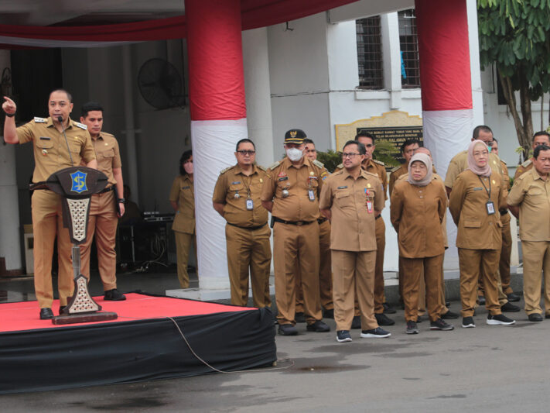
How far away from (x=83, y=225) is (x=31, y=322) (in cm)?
80

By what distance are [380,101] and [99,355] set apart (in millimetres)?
8806

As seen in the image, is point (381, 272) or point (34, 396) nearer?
point (34, 396)

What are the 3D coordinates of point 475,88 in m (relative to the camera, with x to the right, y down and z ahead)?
(3.17, -1.86, 14.54)

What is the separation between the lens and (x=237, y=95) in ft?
31.3

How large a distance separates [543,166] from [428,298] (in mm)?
1673

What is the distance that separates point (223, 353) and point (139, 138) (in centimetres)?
1043

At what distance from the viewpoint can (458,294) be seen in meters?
10.6

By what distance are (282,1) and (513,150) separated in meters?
9.97

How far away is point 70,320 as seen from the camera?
6.43 meters

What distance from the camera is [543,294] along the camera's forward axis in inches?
414

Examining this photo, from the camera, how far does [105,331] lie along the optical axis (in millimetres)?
6238

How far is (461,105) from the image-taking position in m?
10.7

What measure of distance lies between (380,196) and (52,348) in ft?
11.1

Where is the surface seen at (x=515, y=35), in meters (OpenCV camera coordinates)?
(4.53, -3.22, 17.31)

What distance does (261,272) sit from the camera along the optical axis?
881 cm

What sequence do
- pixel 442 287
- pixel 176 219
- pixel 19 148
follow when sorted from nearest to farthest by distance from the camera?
pixel 442 287 < pixel 176 219 < pixel 19 148

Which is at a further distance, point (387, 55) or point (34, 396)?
point (387, 55)

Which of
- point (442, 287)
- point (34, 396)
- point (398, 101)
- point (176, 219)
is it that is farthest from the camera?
point (398, 101)

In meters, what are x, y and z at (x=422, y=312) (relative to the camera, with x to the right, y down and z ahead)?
(1.46, 1.05, 9.11)

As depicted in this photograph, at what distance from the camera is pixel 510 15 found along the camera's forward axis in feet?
55.8

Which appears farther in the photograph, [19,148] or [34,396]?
[19,148]

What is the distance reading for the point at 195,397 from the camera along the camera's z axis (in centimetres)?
590
